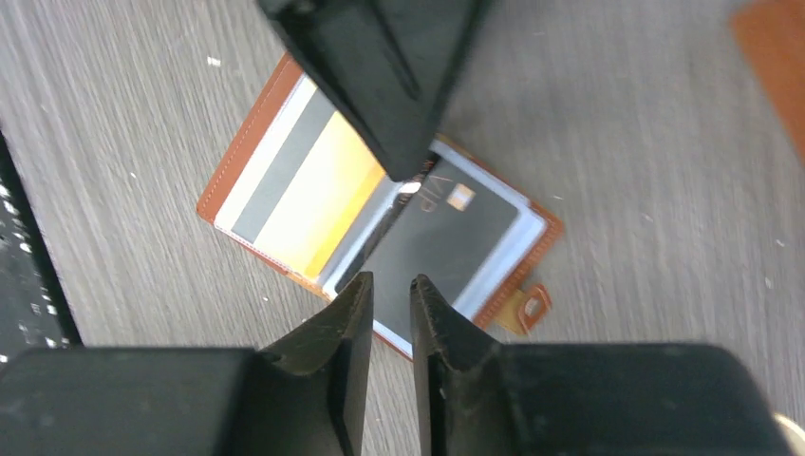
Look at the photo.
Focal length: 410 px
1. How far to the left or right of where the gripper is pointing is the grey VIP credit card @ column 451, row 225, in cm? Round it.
The horizontal offset in the image from the tool tip to the grey VIP credit card @ column 451, row 225 is 3 centimetres right.
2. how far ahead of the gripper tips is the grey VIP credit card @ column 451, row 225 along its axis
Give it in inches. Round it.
Counting only the direction the gripper points, the grey VIP credit card @ column 451, row 225 is ahead of the jaw tips by 2 inches.
